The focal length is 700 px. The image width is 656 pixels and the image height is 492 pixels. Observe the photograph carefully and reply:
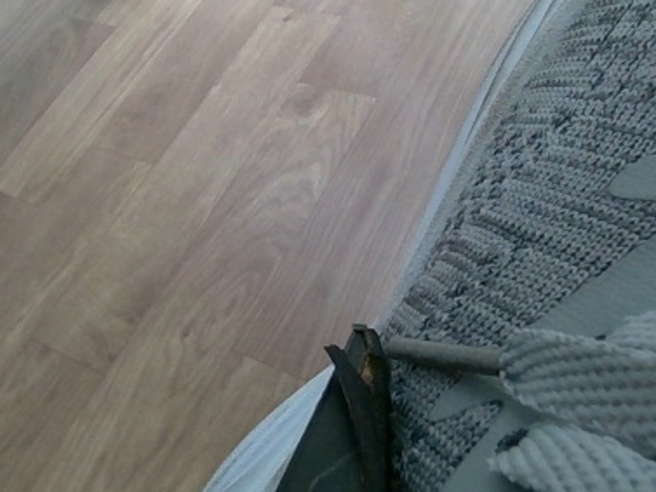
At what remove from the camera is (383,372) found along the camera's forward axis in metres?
0.087

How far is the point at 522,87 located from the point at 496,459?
6.2cm

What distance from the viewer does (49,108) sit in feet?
3.646

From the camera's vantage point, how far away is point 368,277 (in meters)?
0.787

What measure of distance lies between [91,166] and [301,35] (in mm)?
370

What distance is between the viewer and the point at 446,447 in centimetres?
7.9

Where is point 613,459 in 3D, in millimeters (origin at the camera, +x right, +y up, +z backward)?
(29, -22, -72)

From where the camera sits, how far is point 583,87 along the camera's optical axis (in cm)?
9.8

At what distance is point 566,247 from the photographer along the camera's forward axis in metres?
0.083

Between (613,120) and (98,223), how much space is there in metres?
0.919

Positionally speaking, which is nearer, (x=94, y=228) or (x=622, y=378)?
(x=622, y=378)

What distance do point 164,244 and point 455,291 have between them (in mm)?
833

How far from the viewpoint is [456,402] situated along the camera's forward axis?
80 mm

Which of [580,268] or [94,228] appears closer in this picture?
[580,268]

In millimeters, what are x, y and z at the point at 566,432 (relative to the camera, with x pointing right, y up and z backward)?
(24, -19, -72)

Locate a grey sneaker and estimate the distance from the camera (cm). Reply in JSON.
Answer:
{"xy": [634, 120], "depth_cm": 8.8}

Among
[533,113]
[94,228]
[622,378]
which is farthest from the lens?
[94,228]

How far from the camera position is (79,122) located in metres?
1.071
